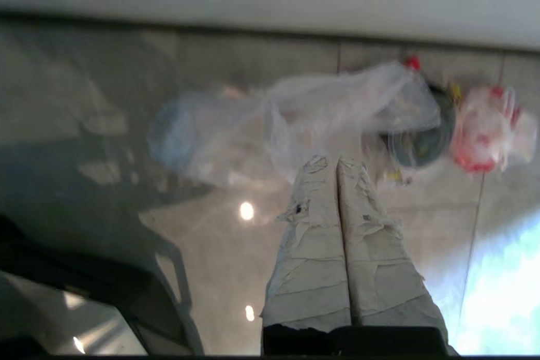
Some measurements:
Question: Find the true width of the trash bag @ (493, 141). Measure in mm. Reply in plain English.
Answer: The trash bag @ (493, 141) has a width of 183 mm.

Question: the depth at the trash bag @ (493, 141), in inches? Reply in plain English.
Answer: Relative to the camera, the trash bag @ (493, 141) sits at a depth of 28.0 in.

